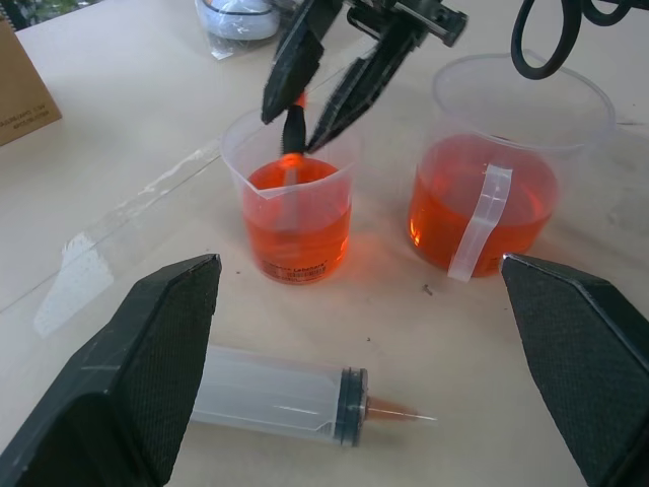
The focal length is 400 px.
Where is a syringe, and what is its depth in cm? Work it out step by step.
Location: (311, 406)
Endpoints: (310, 438), (321, 366)
Size in pixels = √((321 − 310)² + (438 − 366)²) = 73 px
True size ≈ 3.4 cm
Distance = focal length × true size ÷ size in pixels = 400 × 3.4 ÷ 73 = 18.6 cm
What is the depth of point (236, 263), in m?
0.268
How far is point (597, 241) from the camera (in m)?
0.281
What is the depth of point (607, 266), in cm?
26.7
